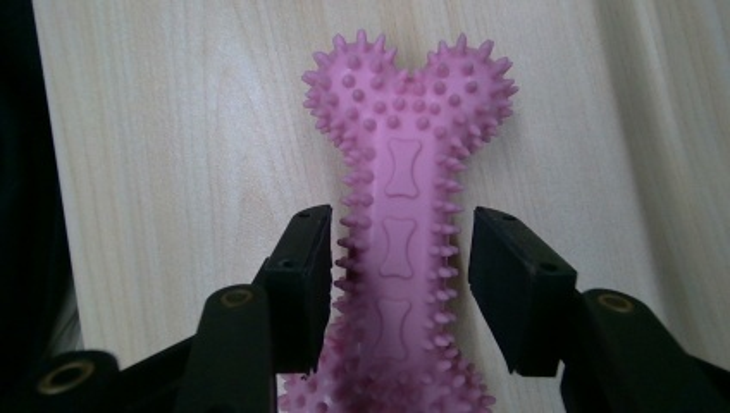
Now determine: point (357, 351) or point (102, 289), which is farther from the camera? Answer: point (102, 289)
Camera distance of point (689, 200)? Answer: approximately 0.118 m
How much more distant from the viewpoint is point (527, 190) than point (498, 314)? Answer: approximately 0.043 m
Give me the range from the camera to point (104, 253). Answer: approximately 0.132 m
From where this photo was taken, how far away is point (486, 396)? Answer: approximately 0.081 m
